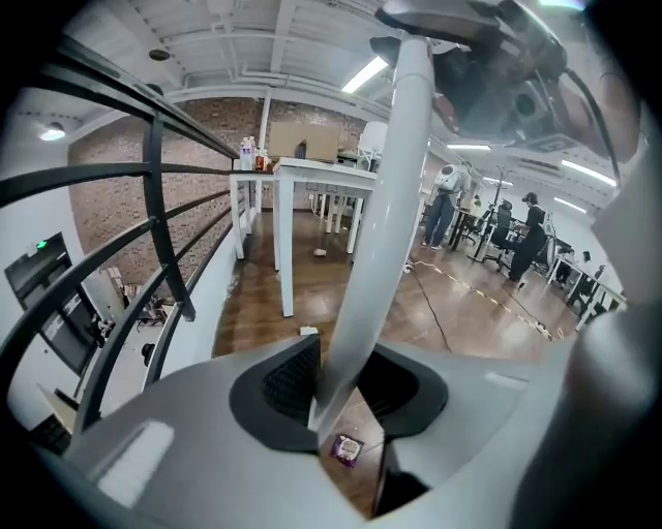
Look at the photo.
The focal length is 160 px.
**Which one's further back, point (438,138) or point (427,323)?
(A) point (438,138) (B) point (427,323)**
A

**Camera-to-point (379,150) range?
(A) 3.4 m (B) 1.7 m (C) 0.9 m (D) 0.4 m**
C

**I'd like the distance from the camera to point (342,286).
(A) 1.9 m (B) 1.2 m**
B

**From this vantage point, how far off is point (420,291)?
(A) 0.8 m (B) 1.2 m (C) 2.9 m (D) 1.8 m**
B

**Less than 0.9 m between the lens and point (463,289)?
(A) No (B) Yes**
A

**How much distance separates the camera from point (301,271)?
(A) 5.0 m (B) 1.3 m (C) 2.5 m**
B

